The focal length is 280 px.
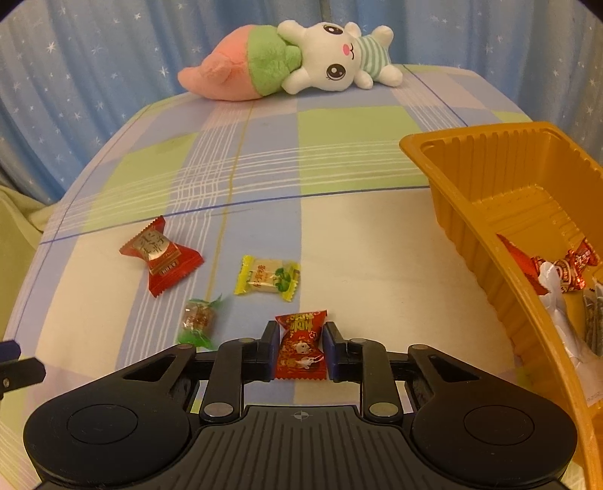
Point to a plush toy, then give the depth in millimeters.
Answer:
(294, 62), 344 millimeters

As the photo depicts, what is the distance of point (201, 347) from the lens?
183mm

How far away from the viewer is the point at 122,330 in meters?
0.199

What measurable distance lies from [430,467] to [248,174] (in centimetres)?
28.7

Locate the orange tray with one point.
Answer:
(464, 196)

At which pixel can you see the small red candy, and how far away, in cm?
[300,345], 15.9 cm

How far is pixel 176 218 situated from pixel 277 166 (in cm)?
11.7

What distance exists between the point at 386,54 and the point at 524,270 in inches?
16.10

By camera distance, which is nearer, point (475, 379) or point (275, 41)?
point (475, 379)

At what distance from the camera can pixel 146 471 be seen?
3.4cm

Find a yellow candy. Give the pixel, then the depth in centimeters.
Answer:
[268, 278], 19.5 centimeters

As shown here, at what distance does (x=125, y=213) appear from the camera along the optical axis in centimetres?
28.9

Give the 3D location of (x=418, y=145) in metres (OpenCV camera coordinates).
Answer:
(0.082, -0.080, 0.173)

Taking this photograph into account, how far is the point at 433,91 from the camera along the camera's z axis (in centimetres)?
35.9

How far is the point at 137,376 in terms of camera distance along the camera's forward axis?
0.223ft

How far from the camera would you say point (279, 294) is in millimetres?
198

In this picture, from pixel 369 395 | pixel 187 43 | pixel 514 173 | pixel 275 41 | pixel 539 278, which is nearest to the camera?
pixel 369 395

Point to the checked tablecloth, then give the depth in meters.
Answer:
[358, 241], 0.212 meters

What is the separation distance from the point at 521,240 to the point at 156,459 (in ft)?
0.876

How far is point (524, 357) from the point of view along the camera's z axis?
0.126 metres

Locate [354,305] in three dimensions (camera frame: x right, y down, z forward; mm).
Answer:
(36, 30, 183)

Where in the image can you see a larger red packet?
(161, 255)

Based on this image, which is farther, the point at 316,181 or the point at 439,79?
the point at 439,79
